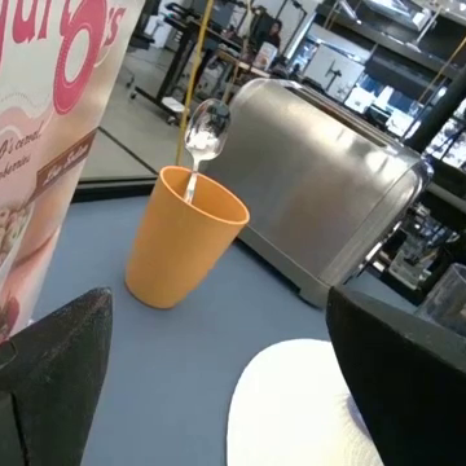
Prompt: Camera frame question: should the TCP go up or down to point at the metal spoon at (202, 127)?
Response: To point right at the metal spoon at (202, 127), the image-frame shift for the gripper is up.

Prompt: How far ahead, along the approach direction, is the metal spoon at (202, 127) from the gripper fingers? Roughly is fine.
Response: The fingertips would draw level with the metal spoon at (202, 127) after a forward move of 0.27 m.

